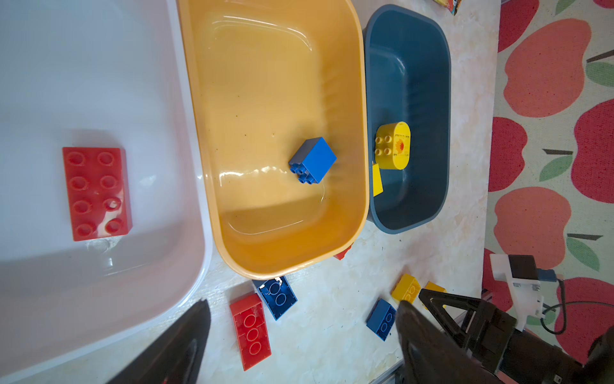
Since the red lego seen at (94, 167) won't move, the blue brick seen at (380, 322) must go to the left in the image to meet it.
In the photo, the blue lego seen at (314, 157) appears, relative to the white tub seen at (94, 87), more to the right.
The vertical direction in the picture that takes the red lego seen at (94, 167) to the blue brick seen at (380, 322) is down.
In image terms, the vertical direction the blue brick seen at (380, 322) must move to reach the blue lego seen at (314, 157) is up.
Compared with the blue lego seen at (314, 157), the red lego seen at (94, 167) is, in distance from the camera, closer.
Toward the white tub seen at (94, 87), the blue lego seen at (314, 157) must move in the image in this vertical direction: up.
depth from camera, the blue brick seen at (380, 322) vs the red lego seen at (94, 167): farther
